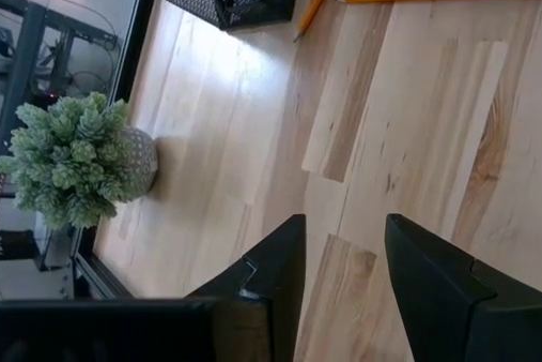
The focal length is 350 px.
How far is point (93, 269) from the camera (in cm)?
47.9
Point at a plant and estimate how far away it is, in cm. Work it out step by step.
Pixel: (67, 168)
Endpoints: (56, 103), (70, 223)
Size in the image = sqrt((70 - 56)^2 + (223 - 103)^2) = 121 px
Real size: about 12.4 cm
Depth = focal length * real size / size in the image = 350 * 12.4 / 121 = 35.9 cm
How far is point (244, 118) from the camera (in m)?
0.341
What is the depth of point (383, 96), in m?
0.249
